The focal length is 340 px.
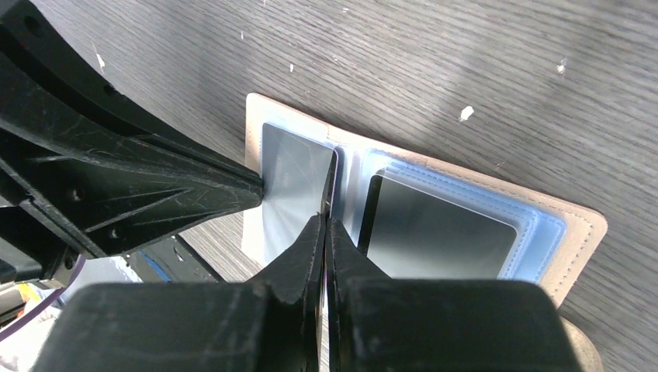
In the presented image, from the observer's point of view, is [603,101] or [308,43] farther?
[308,43]

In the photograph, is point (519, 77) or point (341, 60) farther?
point (341, 60)

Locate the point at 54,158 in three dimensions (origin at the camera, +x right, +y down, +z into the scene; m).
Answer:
(-0.102, -0.011, 0.123)

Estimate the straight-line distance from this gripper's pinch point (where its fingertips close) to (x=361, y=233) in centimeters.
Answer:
1.7

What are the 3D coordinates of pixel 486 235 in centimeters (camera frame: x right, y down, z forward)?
(5.6, 1.8, 12.1)

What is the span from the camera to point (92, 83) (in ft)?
0.453

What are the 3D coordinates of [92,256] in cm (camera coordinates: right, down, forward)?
(-11.3, 3.3, 15.8)

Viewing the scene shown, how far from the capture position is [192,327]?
0.103 feet

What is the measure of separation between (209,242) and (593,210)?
22.8cm

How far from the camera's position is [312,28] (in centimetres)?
14.1

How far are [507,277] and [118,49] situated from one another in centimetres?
27.9

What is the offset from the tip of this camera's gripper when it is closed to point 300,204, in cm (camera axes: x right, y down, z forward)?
(-1.2, -0.8, 1.8)

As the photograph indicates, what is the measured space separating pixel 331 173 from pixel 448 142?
51 millimetres

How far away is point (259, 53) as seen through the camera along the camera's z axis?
16.2 centimetres

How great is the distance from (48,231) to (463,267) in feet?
0.582

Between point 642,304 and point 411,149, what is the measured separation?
0.088m

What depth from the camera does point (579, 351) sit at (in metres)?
0.116

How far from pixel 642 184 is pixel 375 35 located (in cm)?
9.7

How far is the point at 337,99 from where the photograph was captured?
0.145 metres

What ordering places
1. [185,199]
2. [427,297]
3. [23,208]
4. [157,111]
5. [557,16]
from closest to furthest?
1. [427,297]
2. [557,16]
3. [23,208]
4. [185,199]
5. [157,111]

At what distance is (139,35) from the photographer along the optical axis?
21.7 cm

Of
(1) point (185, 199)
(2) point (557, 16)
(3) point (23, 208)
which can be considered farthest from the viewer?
(1) point (185, 199)

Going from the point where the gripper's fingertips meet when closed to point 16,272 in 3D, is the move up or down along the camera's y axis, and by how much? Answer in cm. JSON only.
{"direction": "down", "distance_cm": 2.0}

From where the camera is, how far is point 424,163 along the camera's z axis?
0.421 feet

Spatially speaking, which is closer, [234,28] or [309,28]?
[309,28]

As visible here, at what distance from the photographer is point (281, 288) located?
0.074 m

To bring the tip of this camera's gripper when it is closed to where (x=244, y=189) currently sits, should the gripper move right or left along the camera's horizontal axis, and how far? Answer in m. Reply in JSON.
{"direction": "left", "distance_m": 0.040}
